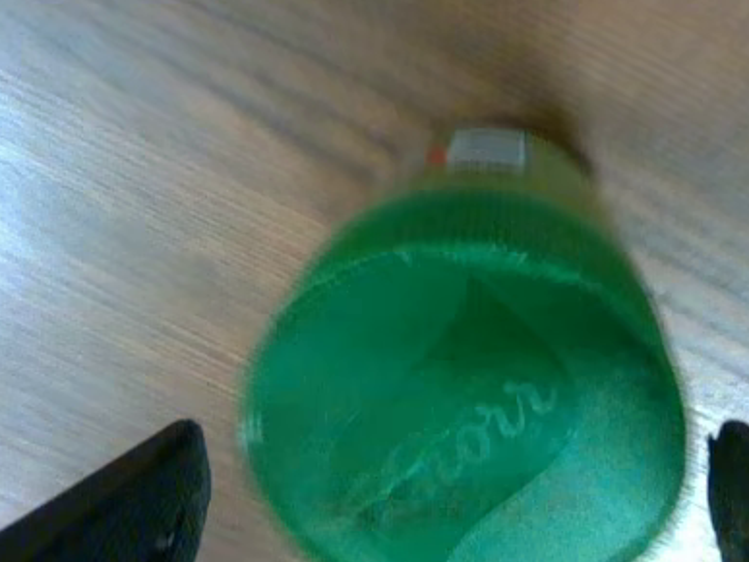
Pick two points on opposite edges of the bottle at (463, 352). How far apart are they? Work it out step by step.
Physical size ≈ 5.3 cm
Endpoints: (258, 352), (664, 352)
Size in the image = 664 − 258 = 406 px
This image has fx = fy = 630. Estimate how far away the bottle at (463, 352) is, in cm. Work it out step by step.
Depth = focal length × physical size / size in the image = 630 × 5.3 / 406 = 8.2 cm
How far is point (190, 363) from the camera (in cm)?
18.7
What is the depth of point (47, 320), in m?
0.187
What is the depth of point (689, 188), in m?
0.156
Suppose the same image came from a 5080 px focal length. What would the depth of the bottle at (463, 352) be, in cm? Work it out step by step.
Depth = focal length × physical size / size in the image = 5080 × 5.3 / 406 = 66.3 cm
